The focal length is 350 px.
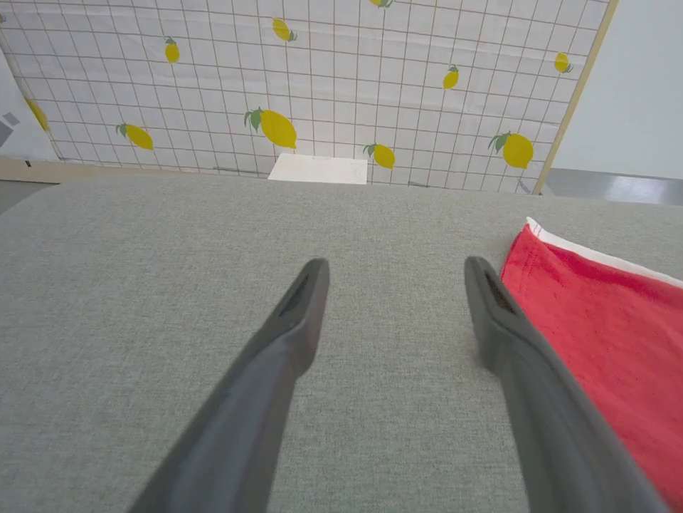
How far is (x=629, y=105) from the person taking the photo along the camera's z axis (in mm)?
854

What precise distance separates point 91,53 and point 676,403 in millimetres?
1032

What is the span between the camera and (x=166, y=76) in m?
0.761

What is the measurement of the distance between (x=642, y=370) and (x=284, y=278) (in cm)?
23.5

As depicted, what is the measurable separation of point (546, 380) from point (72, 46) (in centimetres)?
100.0

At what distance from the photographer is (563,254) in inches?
10.26

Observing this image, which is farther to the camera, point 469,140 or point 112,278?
point 469,140

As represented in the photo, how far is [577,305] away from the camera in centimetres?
22.6

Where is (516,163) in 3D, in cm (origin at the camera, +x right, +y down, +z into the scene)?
(43.4, -23.3, 81.6)

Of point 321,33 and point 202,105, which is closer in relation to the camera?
point 321,33

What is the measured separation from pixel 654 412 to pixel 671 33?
1.077 meters

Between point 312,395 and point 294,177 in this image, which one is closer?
point 312,395

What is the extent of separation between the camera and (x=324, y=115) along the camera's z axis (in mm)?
788

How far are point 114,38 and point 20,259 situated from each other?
2.142 feet

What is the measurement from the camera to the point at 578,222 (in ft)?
1.056

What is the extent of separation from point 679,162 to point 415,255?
1.245 metres

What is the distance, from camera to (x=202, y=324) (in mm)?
228

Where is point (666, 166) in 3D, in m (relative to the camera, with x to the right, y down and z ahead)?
(1.030, -0.286, 0.959)

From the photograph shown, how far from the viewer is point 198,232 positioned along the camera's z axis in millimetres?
299

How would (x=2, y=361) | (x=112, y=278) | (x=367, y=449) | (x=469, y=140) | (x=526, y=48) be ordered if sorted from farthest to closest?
1. (x=469, y=140)
2. (x=526, y=48)
3. (x=112, y=278)
4. (x=2, y=361)
5. (x=367, y=449)

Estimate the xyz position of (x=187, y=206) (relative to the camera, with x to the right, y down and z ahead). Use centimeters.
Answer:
(-14.0, -4.6, 33.3)

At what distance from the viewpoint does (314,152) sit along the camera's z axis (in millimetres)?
852

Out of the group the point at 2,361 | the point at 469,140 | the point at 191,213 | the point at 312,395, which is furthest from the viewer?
the point at 469,140
